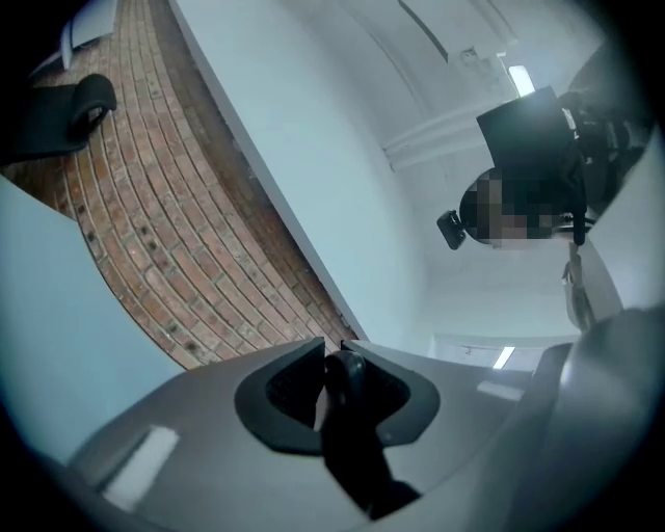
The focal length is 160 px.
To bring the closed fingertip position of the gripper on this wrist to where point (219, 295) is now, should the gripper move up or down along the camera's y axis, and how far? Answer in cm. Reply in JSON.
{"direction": "down", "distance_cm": 6.3}

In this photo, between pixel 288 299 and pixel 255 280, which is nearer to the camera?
pixel 255 280

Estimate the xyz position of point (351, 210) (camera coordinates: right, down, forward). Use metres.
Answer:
(0.114, -0.307, 0.866)

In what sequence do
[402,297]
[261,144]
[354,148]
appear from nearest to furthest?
[261,144], [354,148], [402,297]

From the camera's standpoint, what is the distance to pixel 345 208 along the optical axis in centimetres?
82.9

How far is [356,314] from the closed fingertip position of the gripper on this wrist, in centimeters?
78.6

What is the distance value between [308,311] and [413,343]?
1462mm

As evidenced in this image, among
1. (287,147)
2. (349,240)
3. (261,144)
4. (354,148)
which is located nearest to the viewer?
(261,144)

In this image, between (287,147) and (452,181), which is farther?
(452,181)

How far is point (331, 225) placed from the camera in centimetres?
74.6

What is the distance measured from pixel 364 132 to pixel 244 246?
4.338 ft

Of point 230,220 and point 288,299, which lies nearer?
point 230,220

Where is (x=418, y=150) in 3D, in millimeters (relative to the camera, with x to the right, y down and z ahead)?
(822, -1086, 1191)

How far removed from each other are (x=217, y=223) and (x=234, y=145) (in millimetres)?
372

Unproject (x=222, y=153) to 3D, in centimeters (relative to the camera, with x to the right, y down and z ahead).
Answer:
(-45.7, -46.7, 50.1)

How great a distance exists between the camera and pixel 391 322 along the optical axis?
116.5 centimetres

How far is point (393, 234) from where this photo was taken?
126.9cm

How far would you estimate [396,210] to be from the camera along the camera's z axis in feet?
4.497

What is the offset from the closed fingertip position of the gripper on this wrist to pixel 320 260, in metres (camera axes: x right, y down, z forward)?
(-0.057, -0.070, 0.584)

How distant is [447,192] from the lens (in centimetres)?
148.2

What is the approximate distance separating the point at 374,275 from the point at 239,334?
0.817 meters

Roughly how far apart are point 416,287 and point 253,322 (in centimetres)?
169.0

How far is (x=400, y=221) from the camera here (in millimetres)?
1421

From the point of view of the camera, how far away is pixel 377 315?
1.017 metres

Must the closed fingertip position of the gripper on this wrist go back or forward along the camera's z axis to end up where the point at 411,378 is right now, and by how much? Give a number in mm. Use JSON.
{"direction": "back", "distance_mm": 52}

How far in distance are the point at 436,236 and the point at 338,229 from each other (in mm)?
1794

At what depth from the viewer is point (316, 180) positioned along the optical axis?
2.257 feet
